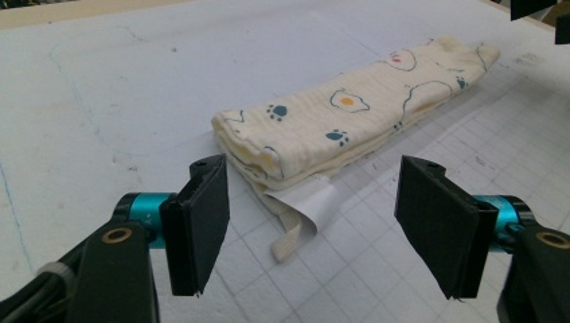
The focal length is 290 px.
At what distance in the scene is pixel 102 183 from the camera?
0.571ft

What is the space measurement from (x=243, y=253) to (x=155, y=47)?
0.219 m

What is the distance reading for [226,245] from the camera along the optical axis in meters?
0.160

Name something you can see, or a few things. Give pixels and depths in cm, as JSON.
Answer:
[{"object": "cloth", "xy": [350, 124], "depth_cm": 20.0}]

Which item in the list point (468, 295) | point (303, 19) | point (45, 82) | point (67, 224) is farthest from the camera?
point (303, 19)

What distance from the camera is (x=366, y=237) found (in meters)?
0.175

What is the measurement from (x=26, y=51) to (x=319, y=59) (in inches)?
10.23

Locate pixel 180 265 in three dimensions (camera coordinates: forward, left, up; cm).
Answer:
(7.2, 2.6, -2.6)

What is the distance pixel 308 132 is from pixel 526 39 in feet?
1.421

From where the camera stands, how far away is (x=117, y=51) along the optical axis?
0.860 ft

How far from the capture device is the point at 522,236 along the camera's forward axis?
65 millimetres

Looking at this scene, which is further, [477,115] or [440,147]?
[477,115]

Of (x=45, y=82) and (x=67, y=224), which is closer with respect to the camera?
(x=67, y=224)

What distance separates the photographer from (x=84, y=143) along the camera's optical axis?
192mm

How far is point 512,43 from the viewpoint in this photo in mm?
401

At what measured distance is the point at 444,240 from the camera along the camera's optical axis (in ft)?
0.259

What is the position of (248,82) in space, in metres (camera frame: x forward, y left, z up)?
(0.258, 0.033, 0.070)

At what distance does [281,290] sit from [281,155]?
70 mm
